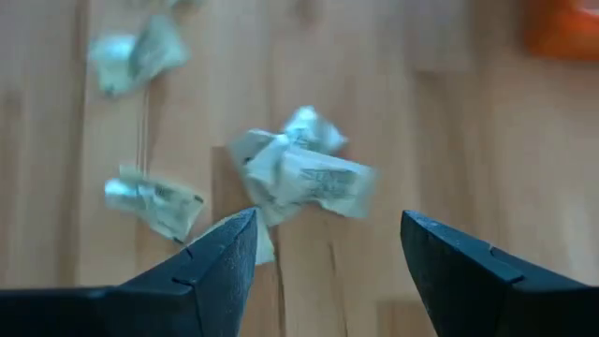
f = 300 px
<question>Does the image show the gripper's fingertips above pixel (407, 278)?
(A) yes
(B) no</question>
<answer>(A)</answer>
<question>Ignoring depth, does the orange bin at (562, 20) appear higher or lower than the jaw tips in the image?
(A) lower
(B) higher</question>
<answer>(B)</answer>
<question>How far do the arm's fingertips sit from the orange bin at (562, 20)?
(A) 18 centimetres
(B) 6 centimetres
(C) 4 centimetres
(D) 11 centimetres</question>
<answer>(A)</answer>
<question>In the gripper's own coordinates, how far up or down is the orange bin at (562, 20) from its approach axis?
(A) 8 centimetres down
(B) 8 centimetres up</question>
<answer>(B)</answer>
